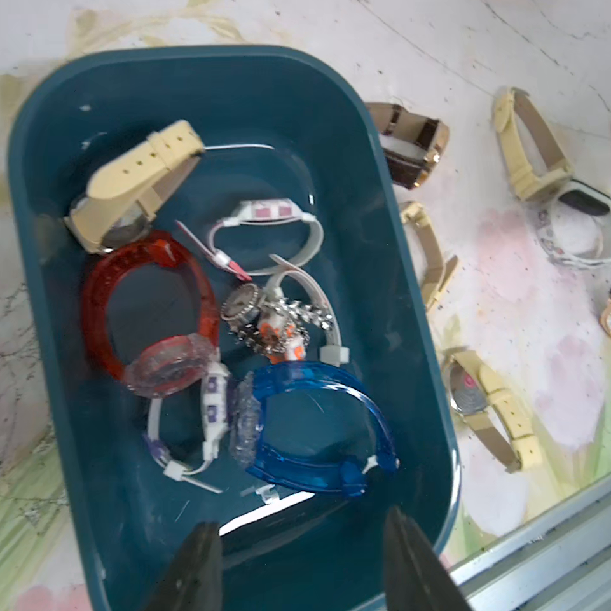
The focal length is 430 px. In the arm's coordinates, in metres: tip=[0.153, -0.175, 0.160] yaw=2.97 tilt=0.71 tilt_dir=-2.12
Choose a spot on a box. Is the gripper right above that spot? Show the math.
Box: pixel (100, 447)
Going straight down, the gripper lands at: (223, 452)
Gap right in the image ≈ -0.058 m
Gap up in the image ≈ 0.007 m
Image right, in the arm's axes = (cos(yaw), sin(yaw)) = (cos(2.97), sin(2.97)) = (-0.985, 0.171)
Image up, in the arm's axes = (-sin(yaw), cos(yaw)) = (-0.171, -0.985)
Move = gap right · image right + gap up · image up = -0.058 · (-0.985, 0.171) + 0.007 · (-0.171, -0.985) = (0.056, -0.017) m
Goal = tip + move = (0.153, -0.175) + (0.056, -0.017) = (0.209, -0.192) m
Distance to move = √(0.056² + (-0.017)²) = 0.059 m
Lined up (within 0.02 m)? 0.059 ≥ 0.02, so no
